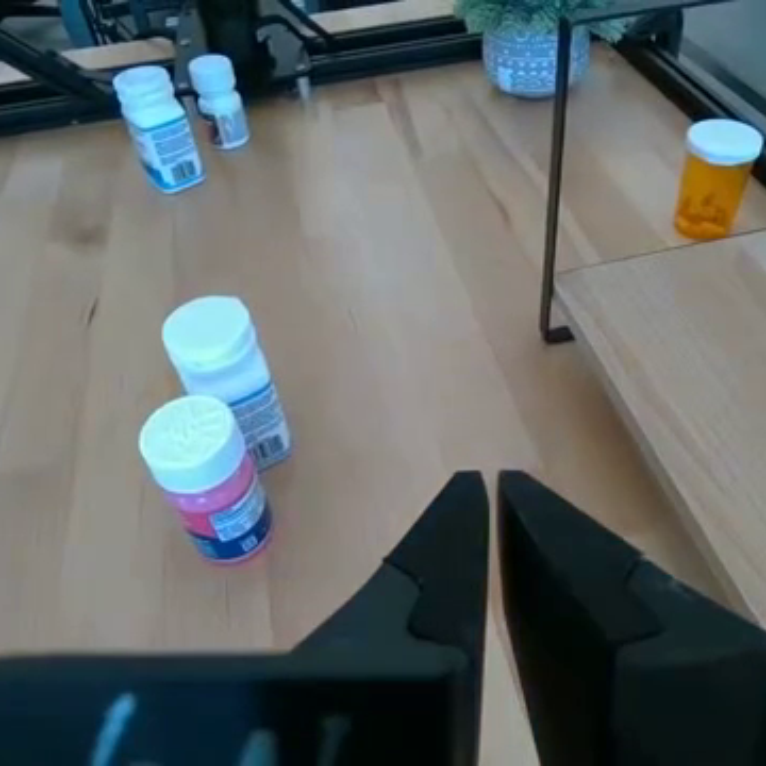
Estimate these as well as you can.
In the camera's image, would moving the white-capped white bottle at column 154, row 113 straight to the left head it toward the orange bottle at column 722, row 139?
no

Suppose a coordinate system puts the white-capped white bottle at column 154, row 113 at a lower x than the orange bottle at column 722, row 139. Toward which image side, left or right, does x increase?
right

